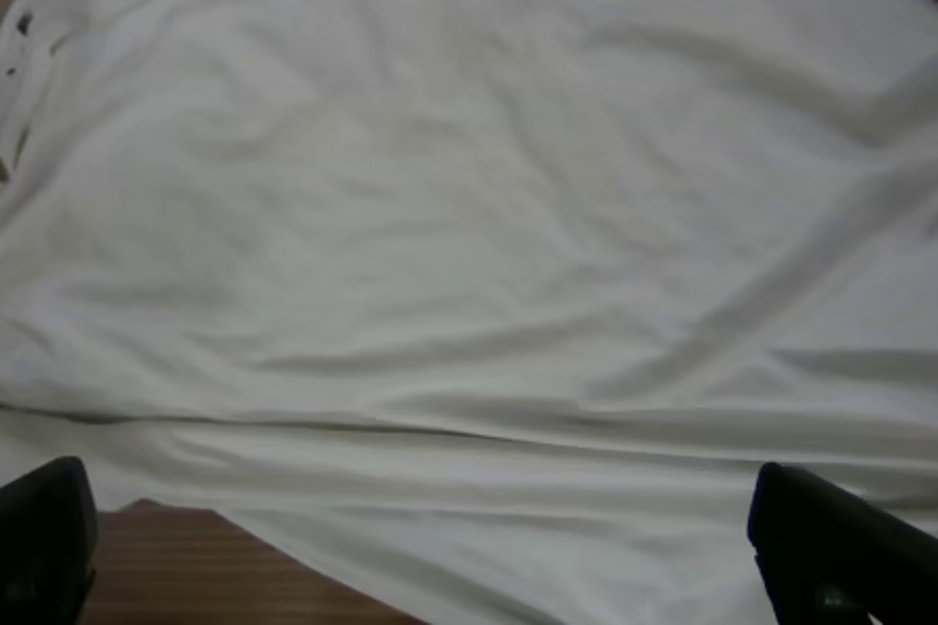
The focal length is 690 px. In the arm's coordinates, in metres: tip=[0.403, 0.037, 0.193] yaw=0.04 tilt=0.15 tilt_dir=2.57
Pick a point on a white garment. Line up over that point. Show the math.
White garment: at (508, 203)
Going straight down, the gripper lands at: (499, 162)
Offset right in the image ≈ 0.004 m
Offset up in the image ≈ -0.017 m
Image right, in the arm's axes = (cos(yaw), sin(yaw)) = (cos(0.04), sin(0.04)) = (0.999, 0.040)
Image up, in the arm's axes = (-sin(yaw), cos(yaw)) = (-0.040, 0.999)
Move = offset right × image right + offset up × image up = 0.004 × (0.999, 0.040) + (-0.017) × (-0.040, 0.999) = (0.005, -0.017) m
Target = tip + move = (0.403, 0.037) + (0.005, -0.017) = (0.408, 0.020) m
Length of the move = √(0.005² + (-0.017)²) = 0.018 m
Already lined up (within 0.02 m)? 0.018 < 0.02, so yes
